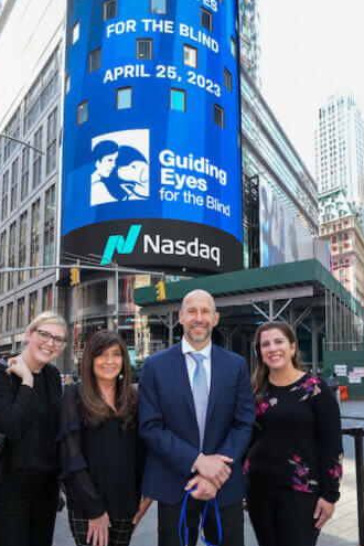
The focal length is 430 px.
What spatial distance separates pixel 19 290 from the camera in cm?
4476

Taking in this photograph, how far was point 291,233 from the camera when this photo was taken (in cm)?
4171

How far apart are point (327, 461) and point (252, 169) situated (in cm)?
5051

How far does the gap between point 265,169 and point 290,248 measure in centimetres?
1849

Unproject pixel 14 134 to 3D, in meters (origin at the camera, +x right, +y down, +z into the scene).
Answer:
(-20.02, -15.71, 53.91)

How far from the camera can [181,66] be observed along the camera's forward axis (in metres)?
33.0

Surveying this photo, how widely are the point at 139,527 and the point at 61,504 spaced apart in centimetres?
293

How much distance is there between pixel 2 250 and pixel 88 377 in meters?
53.8

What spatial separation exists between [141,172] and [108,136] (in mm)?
3582

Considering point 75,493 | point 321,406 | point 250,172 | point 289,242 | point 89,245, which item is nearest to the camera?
point 75,493

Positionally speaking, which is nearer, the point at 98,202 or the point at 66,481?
the point at 66,481

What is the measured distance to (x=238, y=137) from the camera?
1413 inches

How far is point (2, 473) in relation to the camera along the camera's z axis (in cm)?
222

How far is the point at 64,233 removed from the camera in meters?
31.3

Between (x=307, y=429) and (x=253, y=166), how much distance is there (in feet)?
168

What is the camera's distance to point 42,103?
47.2m

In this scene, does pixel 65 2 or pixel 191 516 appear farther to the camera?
pixel 65 2

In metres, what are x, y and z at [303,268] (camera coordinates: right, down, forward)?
(6.09, 0.04, 22.10)

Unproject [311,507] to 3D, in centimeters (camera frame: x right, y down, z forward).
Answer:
(80, 146, 243)

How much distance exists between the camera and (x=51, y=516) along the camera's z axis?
2.44 metres

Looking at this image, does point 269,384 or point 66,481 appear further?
point 269,384

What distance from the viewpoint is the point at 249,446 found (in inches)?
104

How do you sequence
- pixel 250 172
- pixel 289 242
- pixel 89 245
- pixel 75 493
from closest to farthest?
pixel 75 493 → pixel 89 245 → pixel 289 242 → pixel 250 172
